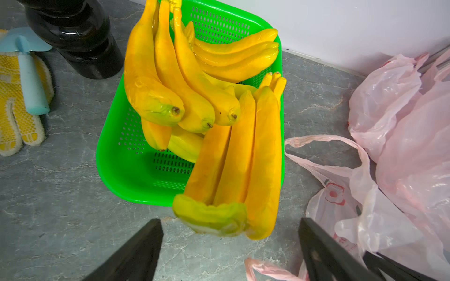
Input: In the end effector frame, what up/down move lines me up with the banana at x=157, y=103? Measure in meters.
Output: 0.057 m up
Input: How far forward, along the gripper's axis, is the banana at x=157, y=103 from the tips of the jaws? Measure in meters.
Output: 0.050 m
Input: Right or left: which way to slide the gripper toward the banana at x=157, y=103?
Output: Left
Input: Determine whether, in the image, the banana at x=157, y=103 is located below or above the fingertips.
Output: Above
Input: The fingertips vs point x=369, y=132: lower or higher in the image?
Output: Lower
